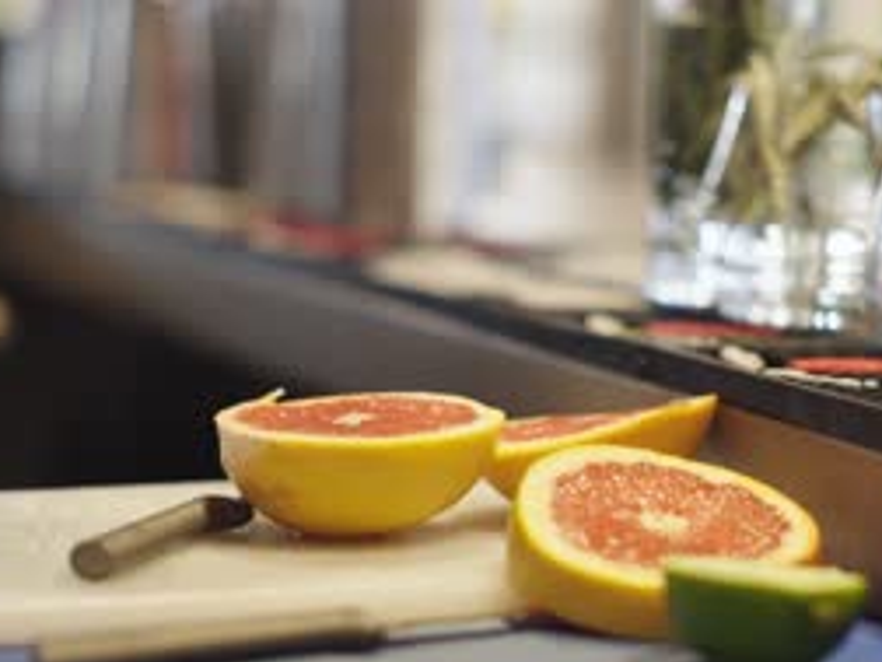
1. What size is the halved grapefruit seen at (635, 530) along its longest edge? Answer in centimetres.
9.9 centimeters
